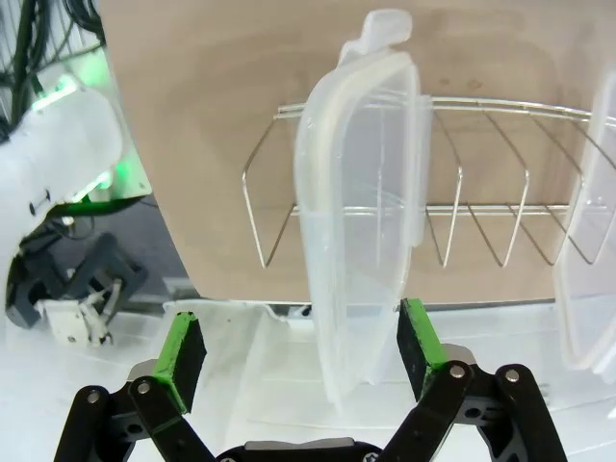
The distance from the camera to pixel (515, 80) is 20.4 centimeters.
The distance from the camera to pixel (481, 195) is 26.4 centimeters.
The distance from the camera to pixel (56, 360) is 154.8 centimeters.
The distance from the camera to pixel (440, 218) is 28.5 centimeters.
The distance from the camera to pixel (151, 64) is 23.9 centimeters.
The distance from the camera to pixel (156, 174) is 30.2 centimeters.
